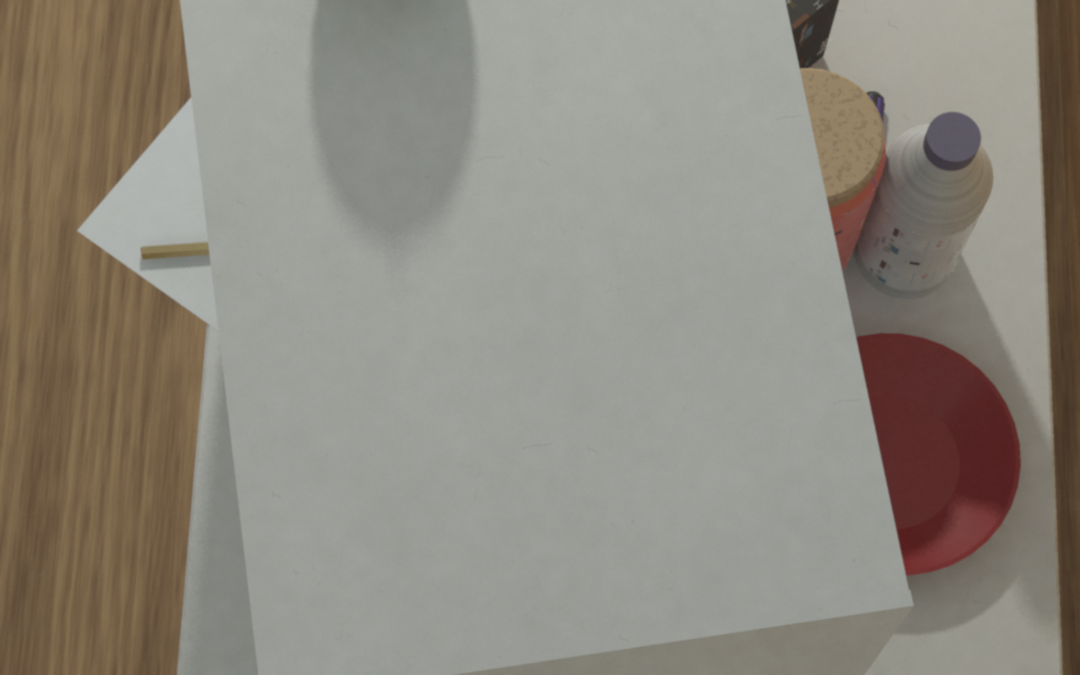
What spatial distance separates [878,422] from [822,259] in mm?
435

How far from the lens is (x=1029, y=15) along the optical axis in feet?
5.02

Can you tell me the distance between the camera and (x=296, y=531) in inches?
38.30

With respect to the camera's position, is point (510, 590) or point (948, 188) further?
point (948, 188)

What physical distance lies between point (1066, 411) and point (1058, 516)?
0.318 ft

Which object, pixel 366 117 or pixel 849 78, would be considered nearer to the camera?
pixel 366 117

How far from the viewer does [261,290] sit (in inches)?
39.66

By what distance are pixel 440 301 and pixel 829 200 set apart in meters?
0.38

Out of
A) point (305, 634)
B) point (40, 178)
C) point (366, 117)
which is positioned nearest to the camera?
point (305, 634)

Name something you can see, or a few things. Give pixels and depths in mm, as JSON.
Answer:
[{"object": "bottle", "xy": [925, 207], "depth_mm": 1344}]

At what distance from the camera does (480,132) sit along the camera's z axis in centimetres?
103.3

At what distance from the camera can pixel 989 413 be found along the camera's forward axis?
1421mm

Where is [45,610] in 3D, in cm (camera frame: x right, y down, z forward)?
(-42.1, 23.2, 202.6)

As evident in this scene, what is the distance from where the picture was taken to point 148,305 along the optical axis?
6.951ft

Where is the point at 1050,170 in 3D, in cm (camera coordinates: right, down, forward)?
(46.5, -15.2, 217.2)

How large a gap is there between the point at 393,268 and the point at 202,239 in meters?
0.48

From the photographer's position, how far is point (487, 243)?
3.332ft

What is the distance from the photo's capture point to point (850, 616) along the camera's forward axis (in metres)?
0.97
